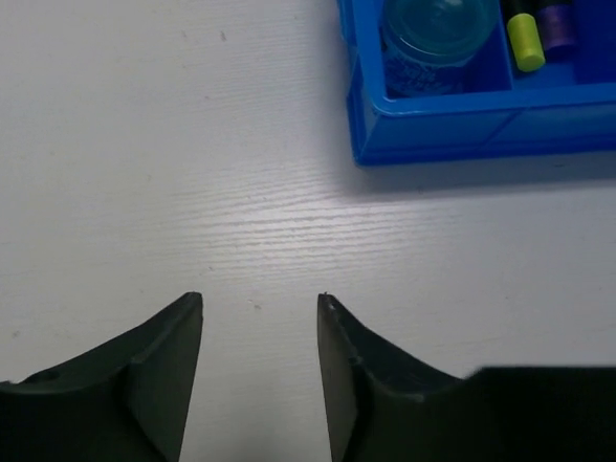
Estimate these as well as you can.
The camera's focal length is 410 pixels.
Query: How far left or right of the fingertips is the marker at [556, 23]?
Result: Right 206 millimetres.
Query: How far is the marker at [556, 23] beyond where the jaws currently end, along the gripper axis?
Result: 231 millimetres.
